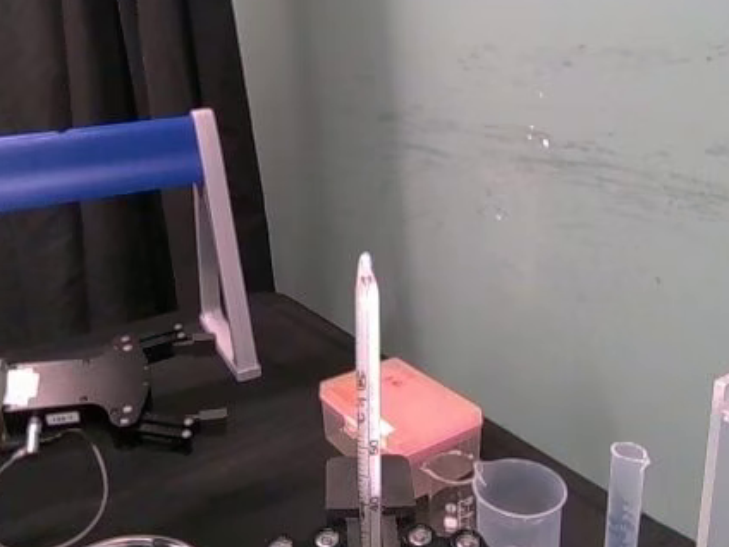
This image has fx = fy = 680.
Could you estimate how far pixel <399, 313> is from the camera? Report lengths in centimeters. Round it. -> about 123 cm
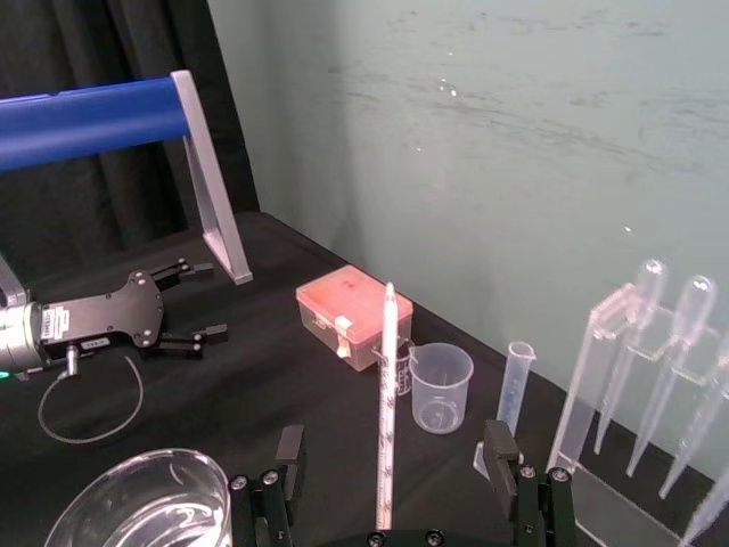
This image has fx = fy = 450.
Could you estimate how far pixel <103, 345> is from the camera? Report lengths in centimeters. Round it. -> about 40 cm
